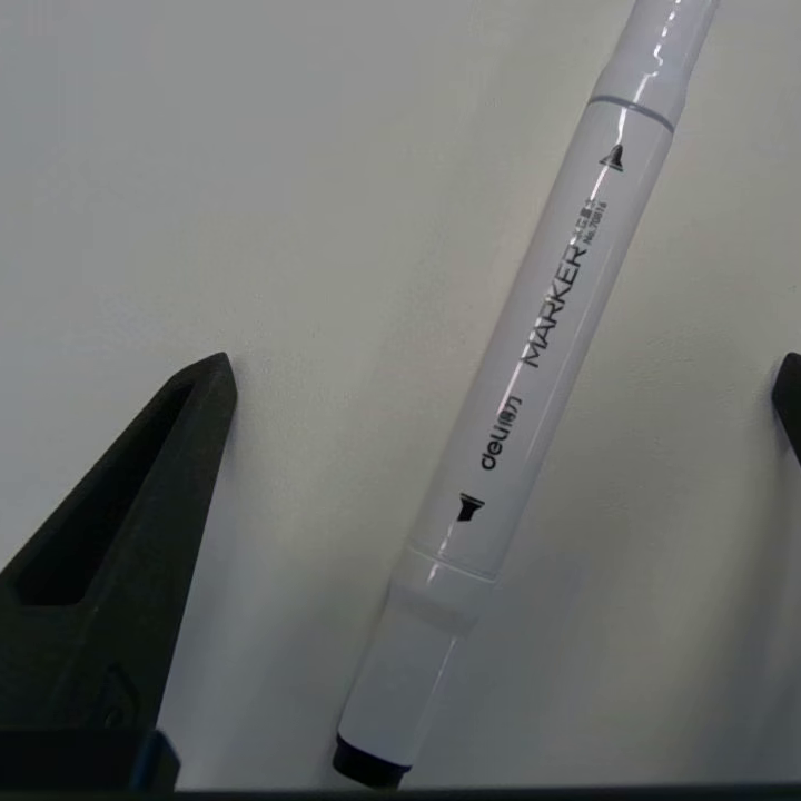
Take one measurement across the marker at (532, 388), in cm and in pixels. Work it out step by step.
True span ≈ 1.6 cm
Edges: (480, 367), (565, 402)
Span in pixels = sqrt((565 - 480)^2 + (402 - 367)^2) = 92 px
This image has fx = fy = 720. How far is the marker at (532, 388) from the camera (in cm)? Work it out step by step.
Distance = focal length * true span / span in pixels = 720 * 1.6 / 92 = 12.5 cm
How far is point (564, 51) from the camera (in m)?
0.14
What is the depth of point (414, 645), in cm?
11.7
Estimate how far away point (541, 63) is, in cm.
13.7
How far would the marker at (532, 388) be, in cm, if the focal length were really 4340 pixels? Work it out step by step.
Distance = focal length * true span / span in pixels = 4340 * 1.6 / 92 = 75.5 cm
